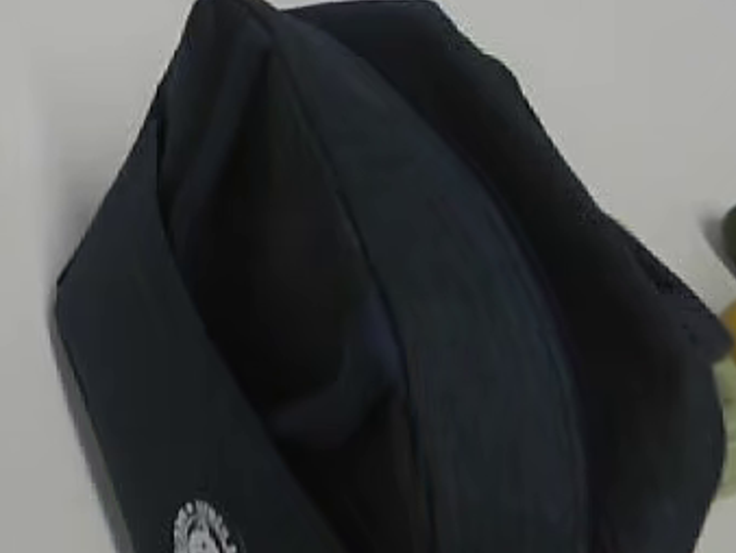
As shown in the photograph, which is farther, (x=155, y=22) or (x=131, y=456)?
(x=155, y=22)

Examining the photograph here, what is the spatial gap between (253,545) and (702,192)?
0.38 m

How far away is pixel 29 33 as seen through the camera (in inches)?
21.00

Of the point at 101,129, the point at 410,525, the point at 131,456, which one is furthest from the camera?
the point at 101,129

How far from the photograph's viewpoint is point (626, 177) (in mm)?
596

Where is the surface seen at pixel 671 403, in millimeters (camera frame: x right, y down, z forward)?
(78, 33, 287)

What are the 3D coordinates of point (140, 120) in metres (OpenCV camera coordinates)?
(-0.112, -0.077, 0.518)

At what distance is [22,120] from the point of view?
1.630 ft

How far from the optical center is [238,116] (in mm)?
325

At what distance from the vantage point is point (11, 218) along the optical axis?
1.508 ft

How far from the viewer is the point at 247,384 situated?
0.32 m

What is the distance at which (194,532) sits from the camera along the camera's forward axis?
0.34m

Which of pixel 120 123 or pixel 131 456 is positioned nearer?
pixel 131 456

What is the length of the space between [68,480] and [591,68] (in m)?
0.41

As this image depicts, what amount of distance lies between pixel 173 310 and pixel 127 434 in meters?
0.06

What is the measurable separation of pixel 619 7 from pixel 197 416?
0.47 metres

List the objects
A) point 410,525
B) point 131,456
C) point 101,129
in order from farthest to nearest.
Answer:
1. point 101,129
2. point 131,456
3. point 410,525

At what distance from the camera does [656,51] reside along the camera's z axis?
0.68 m

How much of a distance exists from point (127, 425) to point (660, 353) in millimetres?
183

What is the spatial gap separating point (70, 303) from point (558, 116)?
0.31 meters

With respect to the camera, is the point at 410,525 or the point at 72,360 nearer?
the point at 410,525

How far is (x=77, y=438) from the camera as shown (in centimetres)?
40.6

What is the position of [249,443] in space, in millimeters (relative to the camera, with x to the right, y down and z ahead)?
(-35, 49, 313)
